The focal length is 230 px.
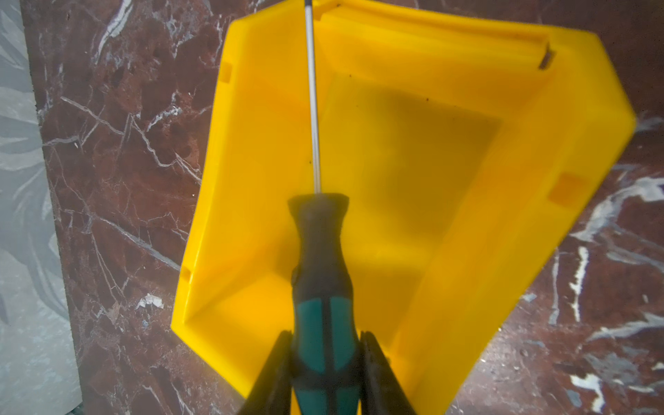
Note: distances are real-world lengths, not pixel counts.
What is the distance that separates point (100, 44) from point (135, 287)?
267mm

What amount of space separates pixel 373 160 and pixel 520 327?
121mm

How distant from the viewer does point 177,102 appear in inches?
8.79

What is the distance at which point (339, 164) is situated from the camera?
162 millimetres

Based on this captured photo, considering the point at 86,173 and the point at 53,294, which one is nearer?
the point at 86,173

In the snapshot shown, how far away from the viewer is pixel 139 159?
254 millimetres

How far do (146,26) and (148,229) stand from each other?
0.195 meters

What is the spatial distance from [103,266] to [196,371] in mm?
189

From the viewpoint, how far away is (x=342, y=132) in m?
0.159

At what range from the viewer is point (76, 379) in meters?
0.431

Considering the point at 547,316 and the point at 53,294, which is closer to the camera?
the point at 547,316

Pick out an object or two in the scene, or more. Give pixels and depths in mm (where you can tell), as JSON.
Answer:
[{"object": "bin", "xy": [449, 172], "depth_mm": 135}, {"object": "screwdriver", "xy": [323, 287]}]

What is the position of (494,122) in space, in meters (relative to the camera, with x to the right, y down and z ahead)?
(0.090, -0.042, 0.124)

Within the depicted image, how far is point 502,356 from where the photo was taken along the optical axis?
0.134 metres

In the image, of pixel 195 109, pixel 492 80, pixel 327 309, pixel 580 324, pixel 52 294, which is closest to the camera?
pixel 327 309

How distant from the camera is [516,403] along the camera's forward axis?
0.133 meters

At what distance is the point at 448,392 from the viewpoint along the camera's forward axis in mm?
77

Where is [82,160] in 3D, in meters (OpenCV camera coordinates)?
(-0.317, -0.058, 0.304)
